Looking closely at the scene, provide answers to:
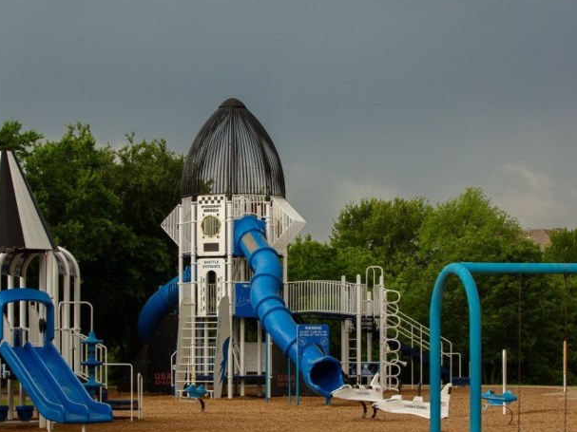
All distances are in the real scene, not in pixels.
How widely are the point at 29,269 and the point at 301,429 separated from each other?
23114 mm

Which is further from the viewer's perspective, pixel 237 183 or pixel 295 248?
pixel 295 248

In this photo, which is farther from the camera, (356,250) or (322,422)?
(356,250)

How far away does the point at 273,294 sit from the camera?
1532 inches

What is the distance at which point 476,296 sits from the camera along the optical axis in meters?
14.4

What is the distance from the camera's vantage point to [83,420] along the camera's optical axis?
22.0 meters

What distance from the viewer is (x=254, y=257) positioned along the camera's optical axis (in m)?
40.2

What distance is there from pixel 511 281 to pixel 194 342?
23.1 meters

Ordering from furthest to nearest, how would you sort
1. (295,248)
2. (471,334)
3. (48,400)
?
(295,248), (48,400), (471,334)

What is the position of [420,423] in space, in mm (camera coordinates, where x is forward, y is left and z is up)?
(27192, -2743, -4323)

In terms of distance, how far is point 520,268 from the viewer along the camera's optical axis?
1516cm

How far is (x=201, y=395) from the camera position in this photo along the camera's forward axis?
3207 cm

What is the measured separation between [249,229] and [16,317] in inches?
394

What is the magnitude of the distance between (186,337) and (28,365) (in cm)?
1777

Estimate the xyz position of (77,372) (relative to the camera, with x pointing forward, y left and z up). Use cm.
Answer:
(2716, 440, -327)

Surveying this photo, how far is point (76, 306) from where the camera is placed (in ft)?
87.7

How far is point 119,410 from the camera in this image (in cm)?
2994

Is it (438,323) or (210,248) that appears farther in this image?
(210,248)

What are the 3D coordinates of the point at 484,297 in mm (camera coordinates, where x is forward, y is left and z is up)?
(61304, -9143, -3820)

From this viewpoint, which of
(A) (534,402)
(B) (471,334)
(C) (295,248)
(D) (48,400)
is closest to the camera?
(B) (471,334)

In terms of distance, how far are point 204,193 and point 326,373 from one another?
949 cm

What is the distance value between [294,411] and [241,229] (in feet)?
33.3

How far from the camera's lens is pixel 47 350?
2461 cm
